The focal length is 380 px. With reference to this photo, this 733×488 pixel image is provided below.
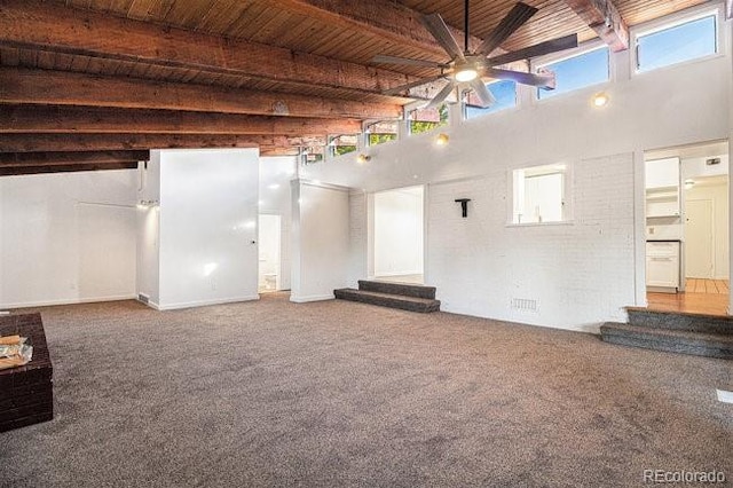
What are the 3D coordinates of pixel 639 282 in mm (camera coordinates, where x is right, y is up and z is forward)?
(3428, -482, 4707)

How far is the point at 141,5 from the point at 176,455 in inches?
138

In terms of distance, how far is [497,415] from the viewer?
260cm

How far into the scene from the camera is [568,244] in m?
5.29

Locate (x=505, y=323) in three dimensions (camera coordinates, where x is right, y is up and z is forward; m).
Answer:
(2.12, -1.21, 5.71)

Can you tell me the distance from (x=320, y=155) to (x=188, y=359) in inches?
272

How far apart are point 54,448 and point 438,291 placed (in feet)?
18.6

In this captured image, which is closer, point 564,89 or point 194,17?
point 194,17

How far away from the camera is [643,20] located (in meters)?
4.55

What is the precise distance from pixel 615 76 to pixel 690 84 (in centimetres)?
80

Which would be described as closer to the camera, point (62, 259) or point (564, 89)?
point (564, 89)

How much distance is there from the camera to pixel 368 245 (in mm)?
8375

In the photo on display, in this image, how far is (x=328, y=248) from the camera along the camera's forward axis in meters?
8.46

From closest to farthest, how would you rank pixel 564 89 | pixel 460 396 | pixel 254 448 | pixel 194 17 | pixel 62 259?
pixel 254 448
pixel 460 396
pixel 194 17
pixel 564 89
pixel 62 259

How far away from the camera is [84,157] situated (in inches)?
293

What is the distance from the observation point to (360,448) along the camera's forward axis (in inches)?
85.7

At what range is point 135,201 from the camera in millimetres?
8953

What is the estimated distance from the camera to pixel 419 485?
1.83m

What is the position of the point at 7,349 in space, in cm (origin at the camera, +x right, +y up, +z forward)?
(-256, -76, 268)

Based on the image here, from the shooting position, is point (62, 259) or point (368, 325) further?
point (62, 259)

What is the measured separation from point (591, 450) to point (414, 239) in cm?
847

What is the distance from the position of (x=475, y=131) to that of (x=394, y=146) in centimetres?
189

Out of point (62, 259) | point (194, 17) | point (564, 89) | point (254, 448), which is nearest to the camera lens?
point (254, 448)
